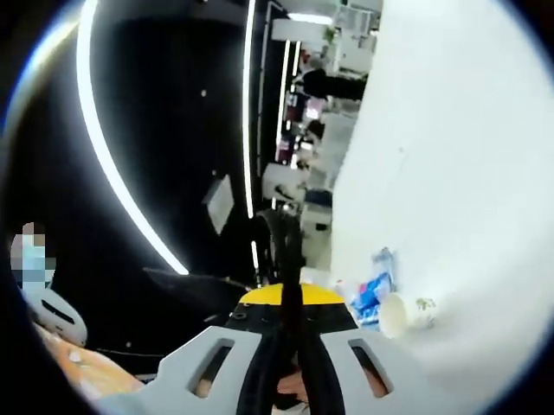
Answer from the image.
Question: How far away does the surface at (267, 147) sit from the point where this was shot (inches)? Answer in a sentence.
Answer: From the lens, the surface at (267, 147) is about 194.7 in away.

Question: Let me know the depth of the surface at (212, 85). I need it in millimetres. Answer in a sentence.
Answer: The estimated depth of the surface at (212, 85) from the camera is 2504 mm.

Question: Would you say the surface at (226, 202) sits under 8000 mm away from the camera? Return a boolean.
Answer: true

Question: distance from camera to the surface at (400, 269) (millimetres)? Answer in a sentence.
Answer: Seen from the camera, the surface at (400, 269) lies at a depth of 319 mm.

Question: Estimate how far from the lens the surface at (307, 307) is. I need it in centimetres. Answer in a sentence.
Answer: The z-distance from the camera to the surface at (307, 307) is 7.7 cm.

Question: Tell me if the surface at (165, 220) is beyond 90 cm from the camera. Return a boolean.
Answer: true

